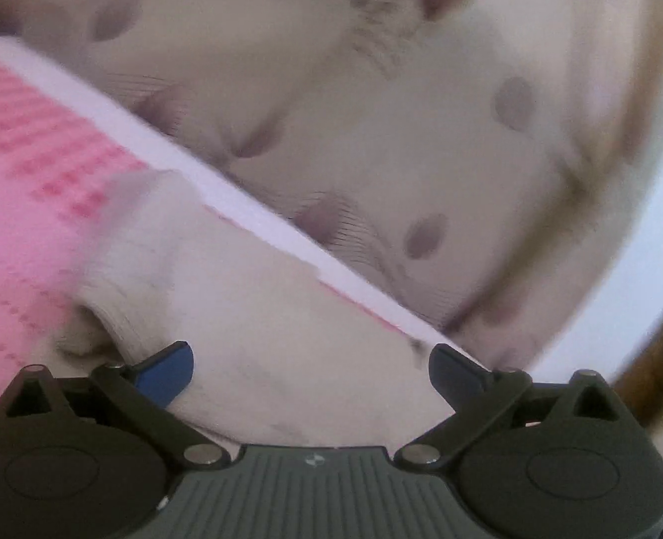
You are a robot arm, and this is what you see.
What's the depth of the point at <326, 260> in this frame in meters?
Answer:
0.452 m
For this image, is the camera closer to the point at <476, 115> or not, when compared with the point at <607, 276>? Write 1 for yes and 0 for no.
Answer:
1
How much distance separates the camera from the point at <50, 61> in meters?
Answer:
0.308 m
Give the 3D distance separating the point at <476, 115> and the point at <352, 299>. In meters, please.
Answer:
0.283 m
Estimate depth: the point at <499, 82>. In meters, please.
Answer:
0.403 m
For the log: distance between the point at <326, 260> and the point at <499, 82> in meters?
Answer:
0.327 m
